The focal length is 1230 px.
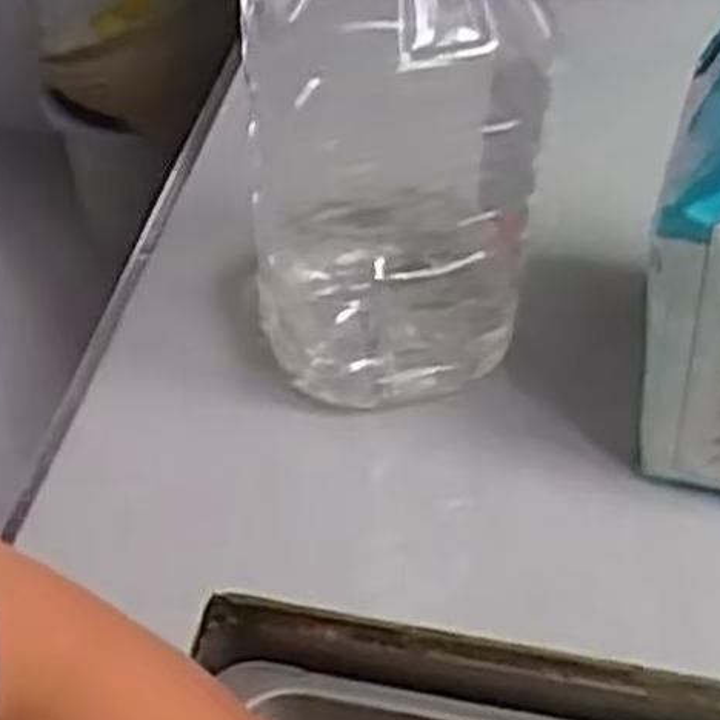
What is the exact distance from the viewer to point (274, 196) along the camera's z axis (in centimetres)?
63.0

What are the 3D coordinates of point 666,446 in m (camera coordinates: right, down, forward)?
(0.139, 0.040, 0.562)

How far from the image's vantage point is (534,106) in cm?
53.4

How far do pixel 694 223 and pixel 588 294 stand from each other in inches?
4.87

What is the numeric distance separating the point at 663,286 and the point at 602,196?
1.343 feet

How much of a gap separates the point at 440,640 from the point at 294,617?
64 millimetres

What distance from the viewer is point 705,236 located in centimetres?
48.8

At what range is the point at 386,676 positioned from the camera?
53.3 cm

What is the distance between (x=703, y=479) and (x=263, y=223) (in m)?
0.253

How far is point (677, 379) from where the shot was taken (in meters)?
0.536

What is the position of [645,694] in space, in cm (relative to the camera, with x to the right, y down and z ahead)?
(12.1, 14.2, 51.6)

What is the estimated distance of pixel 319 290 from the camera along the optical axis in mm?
625

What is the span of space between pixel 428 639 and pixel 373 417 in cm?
12.2

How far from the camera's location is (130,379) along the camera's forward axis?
0.629m

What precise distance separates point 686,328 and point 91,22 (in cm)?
96.2

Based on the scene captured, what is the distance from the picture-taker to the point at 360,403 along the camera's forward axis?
1.943 feet

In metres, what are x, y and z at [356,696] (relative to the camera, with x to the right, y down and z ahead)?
(-0.002, 0.148, 0.530)

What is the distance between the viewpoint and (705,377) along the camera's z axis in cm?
52.8
